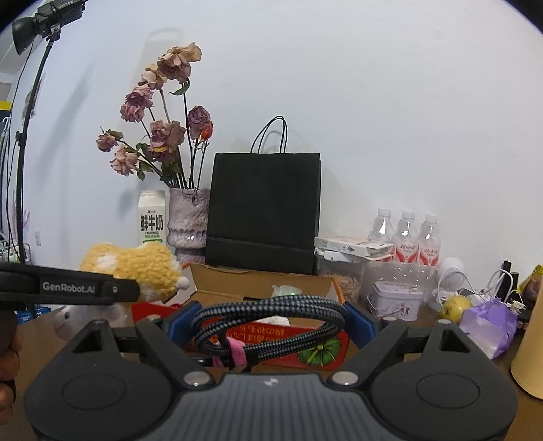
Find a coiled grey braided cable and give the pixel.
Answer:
(272, 317)

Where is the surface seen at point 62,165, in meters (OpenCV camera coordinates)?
(-1.064, -0.402, 0.901)

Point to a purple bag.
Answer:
(489, 322)

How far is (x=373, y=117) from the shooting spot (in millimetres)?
545

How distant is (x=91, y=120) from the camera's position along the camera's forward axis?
80.3 cm

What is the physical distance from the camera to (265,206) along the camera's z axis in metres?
0.547

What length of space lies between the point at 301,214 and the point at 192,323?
1.415 feet

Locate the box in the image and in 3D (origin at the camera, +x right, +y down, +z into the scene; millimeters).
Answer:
(265, 282), at (-15, 80, 544)

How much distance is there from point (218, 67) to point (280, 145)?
346 millimetres

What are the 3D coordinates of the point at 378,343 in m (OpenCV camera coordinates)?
(0.034, 0.032, 0.072)

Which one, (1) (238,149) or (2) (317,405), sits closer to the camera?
(2) (317,405)

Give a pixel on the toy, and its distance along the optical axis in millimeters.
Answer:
[136,268], 198 millimeters

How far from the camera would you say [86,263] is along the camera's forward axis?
184 mm

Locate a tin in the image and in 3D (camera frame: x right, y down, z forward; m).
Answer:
(395,300), at (0.257, 0.116, 0.470)

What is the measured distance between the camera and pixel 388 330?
0.080 metres

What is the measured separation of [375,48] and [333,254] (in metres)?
0.588

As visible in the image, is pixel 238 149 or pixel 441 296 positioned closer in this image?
pixel 441 296

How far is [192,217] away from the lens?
59.1 centimetres

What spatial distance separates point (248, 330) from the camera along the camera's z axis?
320mm

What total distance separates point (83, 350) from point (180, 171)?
57.4 centimetres

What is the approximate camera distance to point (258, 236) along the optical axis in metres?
0.560

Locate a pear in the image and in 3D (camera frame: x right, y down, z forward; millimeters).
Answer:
(455, 307), at (372, 127, 402)

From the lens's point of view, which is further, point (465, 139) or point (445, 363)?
point (465, 139)
